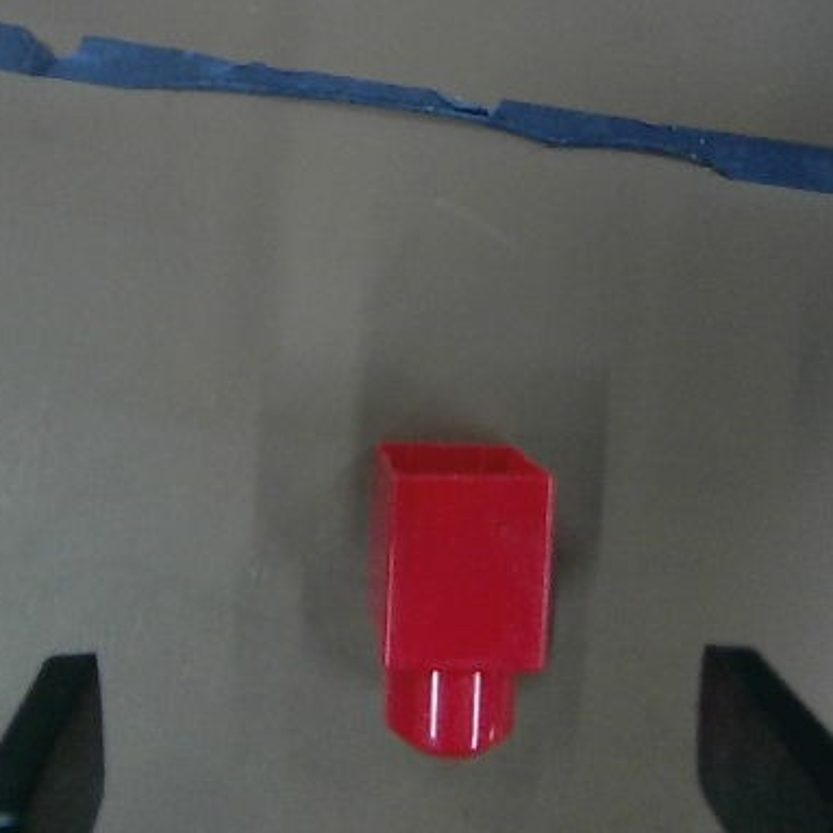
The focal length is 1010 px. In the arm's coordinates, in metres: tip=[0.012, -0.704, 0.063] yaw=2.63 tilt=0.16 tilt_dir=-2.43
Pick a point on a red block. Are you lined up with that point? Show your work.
Red block: pixel (462, 512)
Where the gripper would land: (376, 628)
Error right in the image ≈ 0.016 m
Error up in the image ≈ 0.022 m
Image right, in the arm's axes = (cos(yaw), sin(yaw)) = (cos(2.63), sin(2.63)) = (-0.872, 0.490)
Image up, in the arm's axes = (-sin(yaw), cos(yaw)) = (-0.490, -0.872)
Move = error right × image right + error up × image up = 0.016 × (-0.872, 0.490) + 0.022 × (-0.490, -0.872) = (-0.025, -0.011) m
New position = tip + move = (0.012, -0.704) + (-0.025, -0.011) = (-0.013, -0.715) m
Distance to move = √((-0.025)² + (-0.011)²) = 0.027 m
Lined up (within 0.02 m)? 0.027 ≥ 0.02, so no
